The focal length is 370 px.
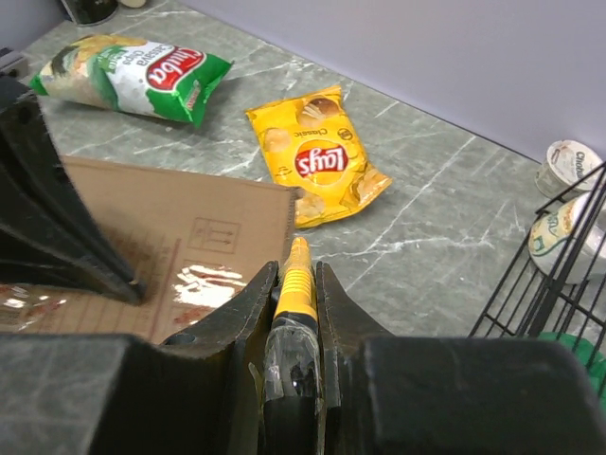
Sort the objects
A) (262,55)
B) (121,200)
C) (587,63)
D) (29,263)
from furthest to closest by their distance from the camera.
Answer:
(262,55)
(587,63)
(121,200)
(29,263)

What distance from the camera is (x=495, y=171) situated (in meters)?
0.624

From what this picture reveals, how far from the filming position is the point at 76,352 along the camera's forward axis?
33mm

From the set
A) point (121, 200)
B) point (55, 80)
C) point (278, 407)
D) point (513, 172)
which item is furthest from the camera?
point (513, 172)

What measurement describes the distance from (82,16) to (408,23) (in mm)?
585

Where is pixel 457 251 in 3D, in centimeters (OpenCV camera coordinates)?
(21.8, 3.9, 55.0)

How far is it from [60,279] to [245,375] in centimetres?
18.5

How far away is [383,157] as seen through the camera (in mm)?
616

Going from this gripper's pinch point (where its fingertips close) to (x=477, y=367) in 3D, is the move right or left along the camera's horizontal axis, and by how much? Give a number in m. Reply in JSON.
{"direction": "right", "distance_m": 0.020}

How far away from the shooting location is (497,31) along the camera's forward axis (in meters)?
0.517

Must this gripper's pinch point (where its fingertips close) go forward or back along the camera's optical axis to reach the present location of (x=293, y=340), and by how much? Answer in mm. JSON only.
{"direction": "back", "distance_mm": 66}

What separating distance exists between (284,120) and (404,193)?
0.224 metres

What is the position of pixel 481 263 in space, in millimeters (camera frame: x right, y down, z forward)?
(252, 55, 545)

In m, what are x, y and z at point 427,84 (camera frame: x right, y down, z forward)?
(0.203, -0.243, 0.642)

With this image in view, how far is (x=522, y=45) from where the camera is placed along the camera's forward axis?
51.5 cm

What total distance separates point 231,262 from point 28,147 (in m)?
0.120

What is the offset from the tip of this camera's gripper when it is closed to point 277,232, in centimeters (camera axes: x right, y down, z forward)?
(-1.6, -1.4, 10.0)

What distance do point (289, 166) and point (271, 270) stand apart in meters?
0.434

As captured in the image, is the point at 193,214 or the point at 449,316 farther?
the point at 449,316

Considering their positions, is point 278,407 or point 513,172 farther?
point 513,172

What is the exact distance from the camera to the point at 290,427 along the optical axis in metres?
0.074

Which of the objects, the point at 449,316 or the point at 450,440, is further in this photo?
the point at 449,316

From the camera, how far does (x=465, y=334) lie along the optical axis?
0.495m

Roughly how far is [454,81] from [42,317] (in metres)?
0.631

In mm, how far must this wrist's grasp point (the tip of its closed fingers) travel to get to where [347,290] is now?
371

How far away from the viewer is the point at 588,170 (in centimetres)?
57.6

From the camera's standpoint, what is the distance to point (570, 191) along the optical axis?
1.806ft
